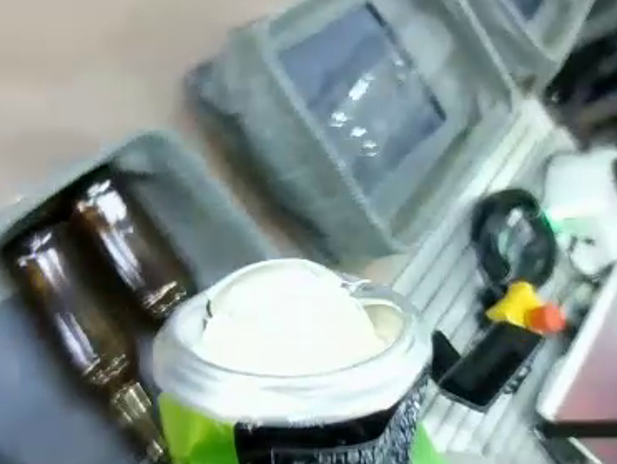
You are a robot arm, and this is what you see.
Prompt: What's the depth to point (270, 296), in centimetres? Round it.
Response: 12 centimetres

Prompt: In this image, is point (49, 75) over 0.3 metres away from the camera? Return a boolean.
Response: true

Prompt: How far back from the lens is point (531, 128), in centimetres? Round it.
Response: 99 centimetres

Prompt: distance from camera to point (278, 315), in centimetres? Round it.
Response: 11 centimetres

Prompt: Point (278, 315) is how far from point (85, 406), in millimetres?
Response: 347 millimetres

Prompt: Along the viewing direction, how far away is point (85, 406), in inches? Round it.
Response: 16 inches

